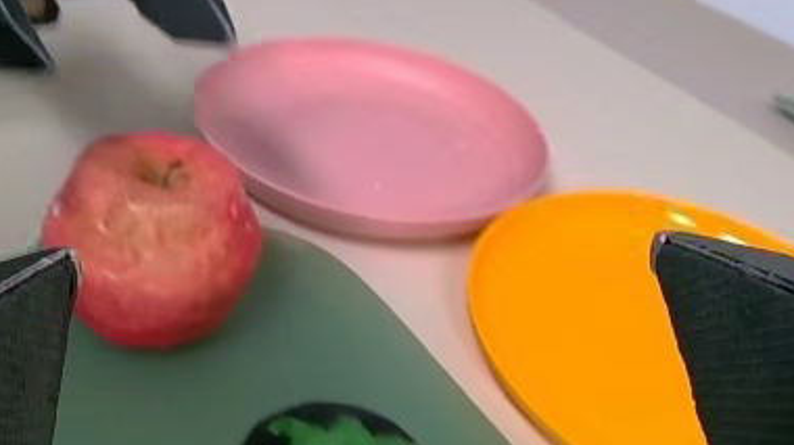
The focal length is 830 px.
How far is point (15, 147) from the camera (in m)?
0.418
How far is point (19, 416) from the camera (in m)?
0.080
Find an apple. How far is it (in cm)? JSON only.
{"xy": [157, 218], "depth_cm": 27.9}
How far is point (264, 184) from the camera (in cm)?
39.2
